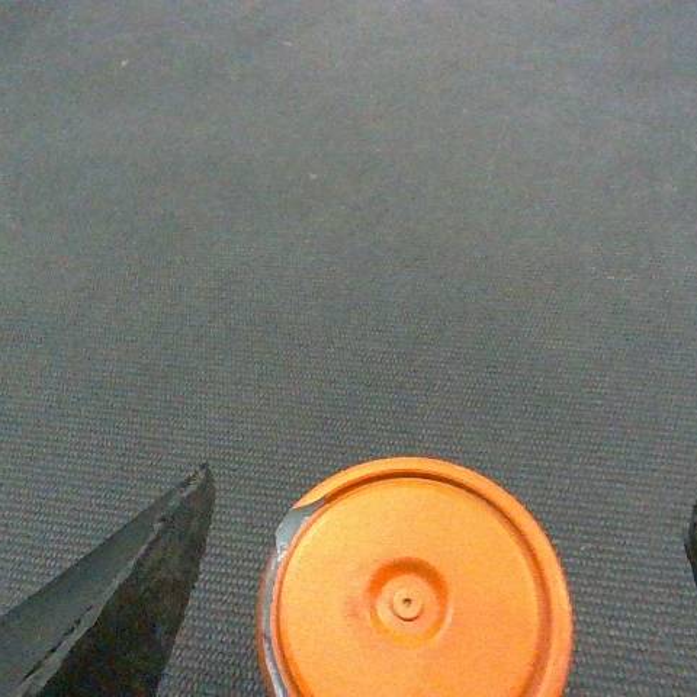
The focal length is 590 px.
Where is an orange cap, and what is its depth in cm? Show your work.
Pixel: (414, 581)
Endpoints: (265, 577), (564, 577)
Apparent size = 564 − 265 = 299 px
Real size ≈ 4.4 cm
Depth = focal length × real size / apparent size = 590 × 4.4 / 299 = 8.7 cm
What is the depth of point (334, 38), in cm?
38.5
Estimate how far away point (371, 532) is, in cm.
8.8
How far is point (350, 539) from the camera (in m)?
0.09
